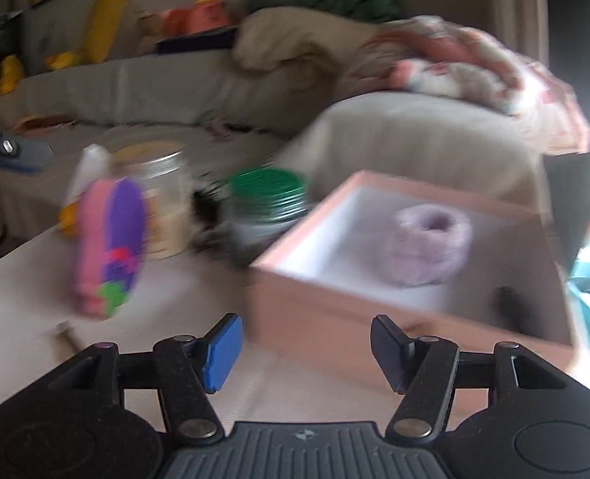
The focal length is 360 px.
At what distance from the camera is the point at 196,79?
1.10m

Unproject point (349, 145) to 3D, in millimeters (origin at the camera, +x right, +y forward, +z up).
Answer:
(60, 394, 104)

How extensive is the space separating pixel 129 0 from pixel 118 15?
0.10 metres

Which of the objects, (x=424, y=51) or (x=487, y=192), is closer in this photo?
(x=487, y=192)

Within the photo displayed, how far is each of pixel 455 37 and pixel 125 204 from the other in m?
0.54

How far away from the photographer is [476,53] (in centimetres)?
45.2

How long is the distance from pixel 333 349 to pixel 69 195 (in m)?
0.32

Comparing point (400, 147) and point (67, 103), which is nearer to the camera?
point (400, 147)

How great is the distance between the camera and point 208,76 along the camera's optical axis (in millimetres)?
1080

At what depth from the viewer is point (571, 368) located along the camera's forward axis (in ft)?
0.46

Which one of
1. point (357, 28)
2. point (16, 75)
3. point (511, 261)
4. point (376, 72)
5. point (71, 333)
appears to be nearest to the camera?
point (71, 333)

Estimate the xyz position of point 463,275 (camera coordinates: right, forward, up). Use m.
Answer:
(0.153, 0.308, -0.034)

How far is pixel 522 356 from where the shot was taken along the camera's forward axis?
76 millimetres

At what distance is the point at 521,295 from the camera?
27.1 centimetres

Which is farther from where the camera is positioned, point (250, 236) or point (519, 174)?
point (519, 174)

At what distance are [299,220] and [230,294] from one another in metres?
0.08

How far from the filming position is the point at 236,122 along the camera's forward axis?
109.0cm

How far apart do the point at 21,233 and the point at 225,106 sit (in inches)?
29.15

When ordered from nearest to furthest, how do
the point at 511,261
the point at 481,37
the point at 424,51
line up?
1. the point at 511,261
2. the point at 481,37
3. the point at 424,51

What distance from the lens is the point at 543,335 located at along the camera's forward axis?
194 mm

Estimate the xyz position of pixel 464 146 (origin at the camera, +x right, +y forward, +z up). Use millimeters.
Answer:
(173, 337, 95)

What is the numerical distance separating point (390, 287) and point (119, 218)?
228 mm

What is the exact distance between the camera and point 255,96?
1.03 m
